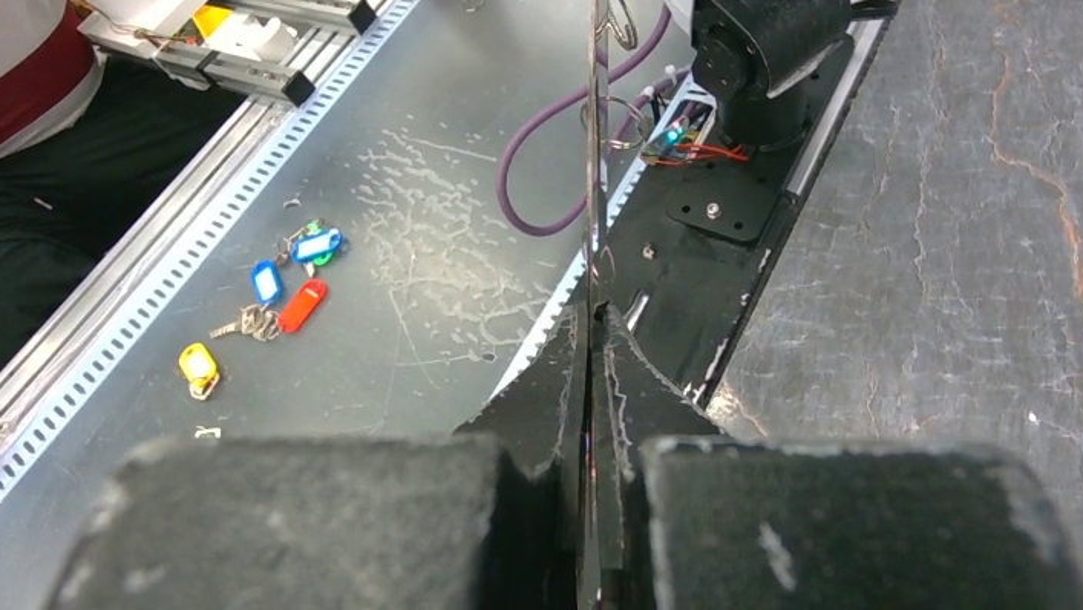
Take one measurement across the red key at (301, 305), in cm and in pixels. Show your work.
True span ≈ 4.8 cm
Opposite edges: (282, 330), (321, 281)
Span in pixels = √((321 - 282)² + (330 - 281)²) = 63 px
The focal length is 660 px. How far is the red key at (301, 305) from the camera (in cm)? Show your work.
Distance from the camera = focal length · true span / span in pixels = 660 · 4.8 / 63 = 50.3 cm
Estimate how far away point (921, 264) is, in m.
0.408
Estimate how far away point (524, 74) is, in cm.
60.1
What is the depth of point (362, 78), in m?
0.668
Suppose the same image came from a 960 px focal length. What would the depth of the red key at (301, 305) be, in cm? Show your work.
Distance from the camera = focal length · true span / span in pixels = 960 · 4.8 / 63 = 73.1 cm
